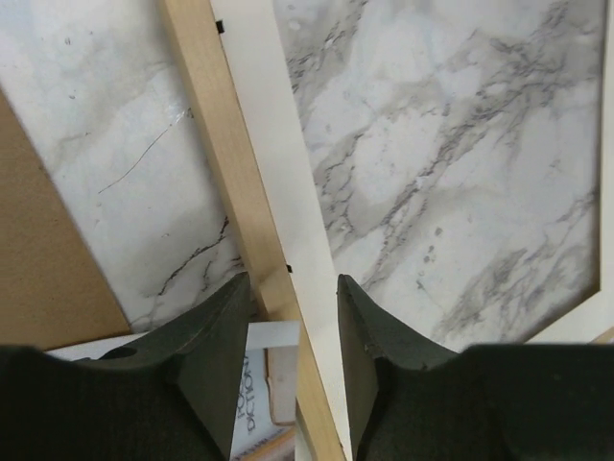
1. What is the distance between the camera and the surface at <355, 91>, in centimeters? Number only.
18.5
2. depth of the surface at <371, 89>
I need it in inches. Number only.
7.5
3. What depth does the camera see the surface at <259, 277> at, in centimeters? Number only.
17.0
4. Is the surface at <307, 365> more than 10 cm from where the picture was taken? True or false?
true
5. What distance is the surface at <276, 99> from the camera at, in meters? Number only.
0.167
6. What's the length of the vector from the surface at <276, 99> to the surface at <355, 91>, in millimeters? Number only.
43
